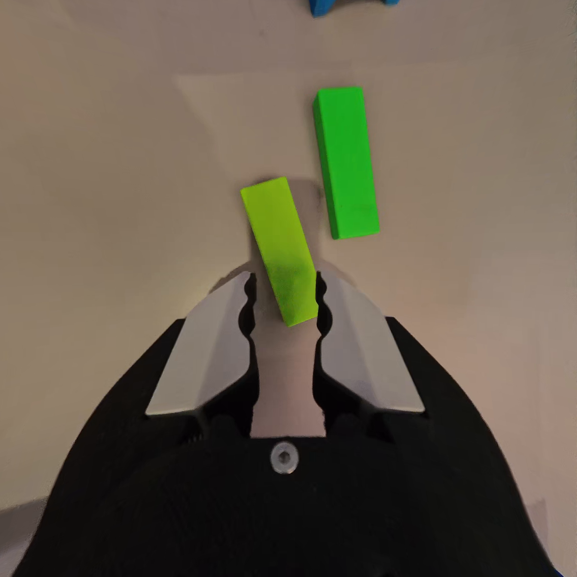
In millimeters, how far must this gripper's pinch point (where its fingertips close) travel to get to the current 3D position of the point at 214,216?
64

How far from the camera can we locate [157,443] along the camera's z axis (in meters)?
0.056

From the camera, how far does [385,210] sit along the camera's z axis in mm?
175

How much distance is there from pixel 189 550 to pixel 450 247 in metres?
0.214

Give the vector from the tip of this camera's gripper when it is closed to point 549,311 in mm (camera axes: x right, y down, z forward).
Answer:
(220, 26, 57)

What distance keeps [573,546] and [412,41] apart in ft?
1.508

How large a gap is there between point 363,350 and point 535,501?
0.973 feet

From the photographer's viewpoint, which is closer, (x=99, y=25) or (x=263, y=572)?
(x=263, y=572)

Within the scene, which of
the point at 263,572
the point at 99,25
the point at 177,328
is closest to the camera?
the point at 263,572

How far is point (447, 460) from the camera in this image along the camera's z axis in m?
0.054

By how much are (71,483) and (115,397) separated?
0.019m

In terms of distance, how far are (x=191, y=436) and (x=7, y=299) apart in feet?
0.552

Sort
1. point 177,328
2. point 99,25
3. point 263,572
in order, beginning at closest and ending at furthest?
1. point 263,572
2. point 177,328
3. point 99,25

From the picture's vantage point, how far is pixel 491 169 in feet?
0.602

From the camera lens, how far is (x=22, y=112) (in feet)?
0.453

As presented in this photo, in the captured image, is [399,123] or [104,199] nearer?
[104,199]

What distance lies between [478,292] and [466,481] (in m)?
0.185

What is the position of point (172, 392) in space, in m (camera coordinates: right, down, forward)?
(-0.032, 0.029, 0.067)

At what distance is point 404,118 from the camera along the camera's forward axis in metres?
0.171

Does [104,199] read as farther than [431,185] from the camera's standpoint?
No

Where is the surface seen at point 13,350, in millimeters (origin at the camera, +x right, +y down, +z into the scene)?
(-168, 38, 148)

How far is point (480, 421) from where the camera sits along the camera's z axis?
6.0 centimetres

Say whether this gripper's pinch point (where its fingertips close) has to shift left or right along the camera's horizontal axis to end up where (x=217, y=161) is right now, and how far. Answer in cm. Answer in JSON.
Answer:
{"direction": "left", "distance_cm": 4.4}

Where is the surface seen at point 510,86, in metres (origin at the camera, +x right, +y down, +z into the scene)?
(0.165, -0.150, 0.180)

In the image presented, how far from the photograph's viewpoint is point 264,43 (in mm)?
154

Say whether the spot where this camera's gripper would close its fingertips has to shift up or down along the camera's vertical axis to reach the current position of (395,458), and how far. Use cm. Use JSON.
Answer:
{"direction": "down", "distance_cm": 4.2}

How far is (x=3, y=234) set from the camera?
0.465ft
